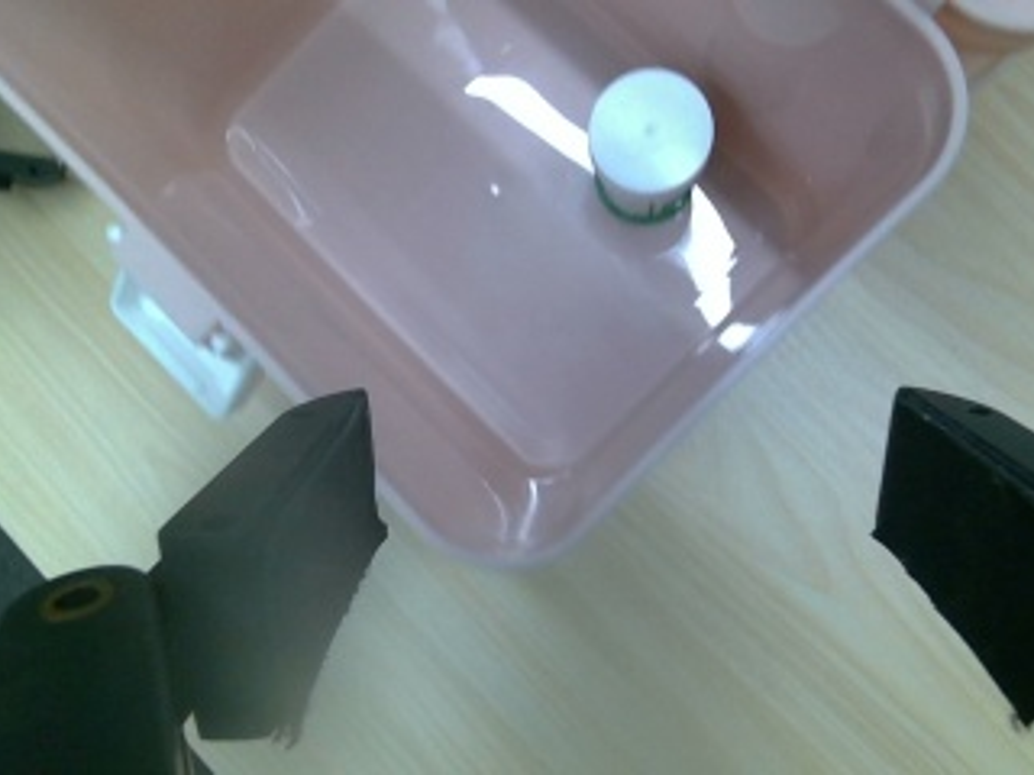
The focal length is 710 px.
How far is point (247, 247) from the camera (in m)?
0.240
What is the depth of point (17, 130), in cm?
30.6
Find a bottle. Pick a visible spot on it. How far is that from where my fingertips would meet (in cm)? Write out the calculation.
Where the fingertips would meet: at (619, 427), depth ≈ 11.2 cm
Bottle: at (651, 143), depth ≈ 22.3 cm
Ahead = object depth − fingertip depth = 22.3 − 11.2 = 11.1 cm
Right of the fingertips ≈ 1.9 cm
Down from the fingertips ≈ -8.4 cm
Total distance = √(ahead² + right² + down²) = √(11.1² + 1.9² + (-8.4)²) = 14.0 cm
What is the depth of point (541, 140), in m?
0.282
